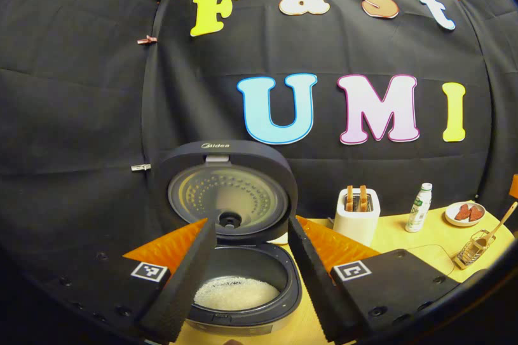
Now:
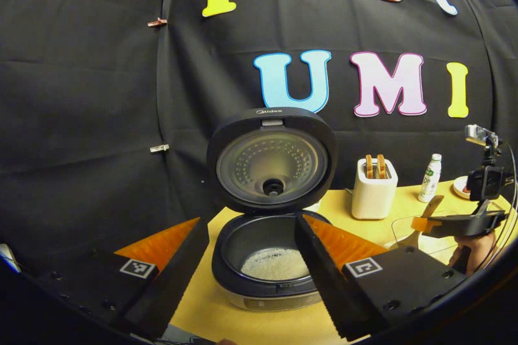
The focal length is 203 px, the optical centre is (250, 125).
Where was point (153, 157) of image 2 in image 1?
[134, 176]
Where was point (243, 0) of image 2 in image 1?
[230, 19]
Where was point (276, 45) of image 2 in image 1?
[260, 68]
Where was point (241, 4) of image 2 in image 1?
[228, 23]
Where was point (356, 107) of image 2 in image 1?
[342, 134]
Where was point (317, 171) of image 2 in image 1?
[277, 208]
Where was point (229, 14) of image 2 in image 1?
[216, 34]
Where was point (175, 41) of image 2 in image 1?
[163, 60]
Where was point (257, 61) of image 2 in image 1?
[241, 85]
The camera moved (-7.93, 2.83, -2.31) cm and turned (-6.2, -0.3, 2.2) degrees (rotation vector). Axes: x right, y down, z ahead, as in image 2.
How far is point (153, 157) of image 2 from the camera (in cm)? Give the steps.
Match in image 1: (134, 176)
Lens distortion: too large to triangulate
Depth by eye ≈ 91.5 cm
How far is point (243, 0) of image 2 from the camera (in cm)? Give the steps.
Match in image 1: (230, 19)
Lens distortion: too large to triangulate
Depth by eye ≈ 82.8 cm
